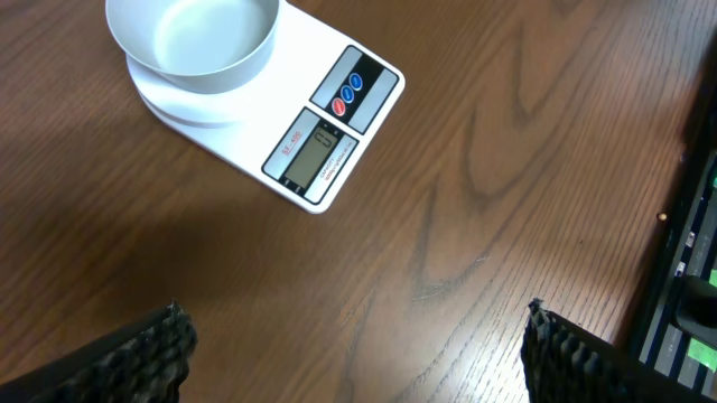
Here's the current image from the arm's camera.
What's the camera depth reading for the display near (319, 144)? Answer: 12.0 in
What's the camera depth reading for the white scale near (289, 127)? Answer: 11.9 in
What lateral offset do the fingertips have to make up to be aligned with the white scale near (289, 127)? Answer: left 2.3 in
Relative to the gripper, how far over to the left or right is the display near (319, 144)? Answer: left 1.4 in
